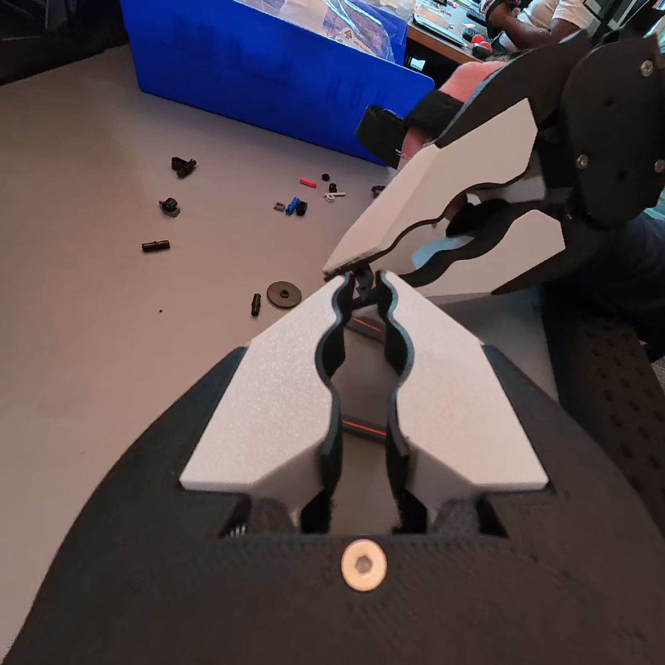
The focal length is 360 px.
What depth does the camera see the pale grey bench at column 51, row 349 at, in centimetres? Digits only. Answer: 19.9
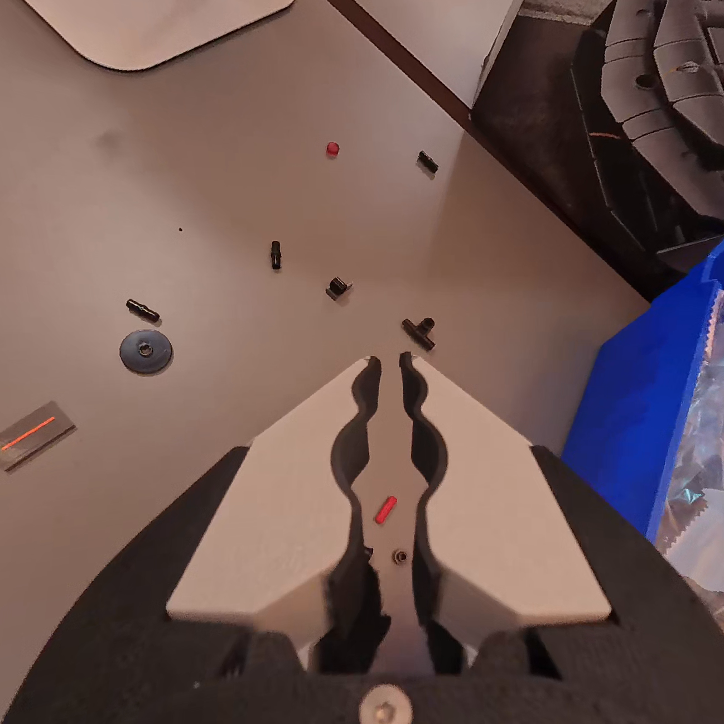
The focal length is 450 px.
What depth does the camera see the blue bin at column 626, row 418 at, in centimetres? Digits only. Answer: 20.8
